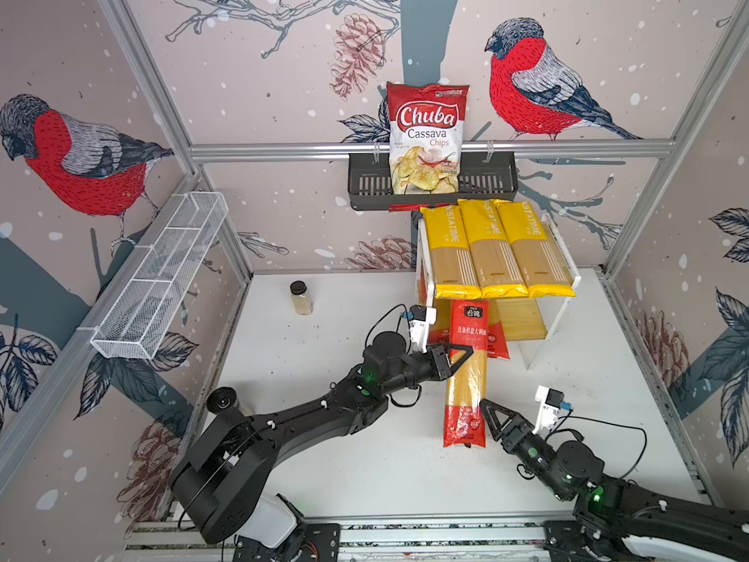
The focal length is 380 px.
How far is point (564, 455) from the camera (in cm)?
59.7
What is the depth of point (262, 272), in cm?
127.1
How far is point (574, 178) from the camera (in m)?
1.040
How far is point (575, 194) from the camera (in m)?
1.080
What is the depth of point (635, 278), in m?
1.156
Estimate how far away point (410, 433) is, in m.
0.877
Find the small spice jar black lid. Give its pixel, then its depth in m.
(303, 303), 1.089 m
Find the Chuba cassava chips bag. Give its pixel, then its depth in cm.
(419, 166), 89.0 cm
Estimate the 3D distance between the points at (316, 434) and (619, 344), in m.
0.891
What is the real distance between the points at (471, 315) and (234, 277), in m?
0.854
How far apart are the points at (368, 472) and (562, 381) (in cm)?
53.2
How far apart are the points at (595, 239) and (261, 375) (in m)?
1.066
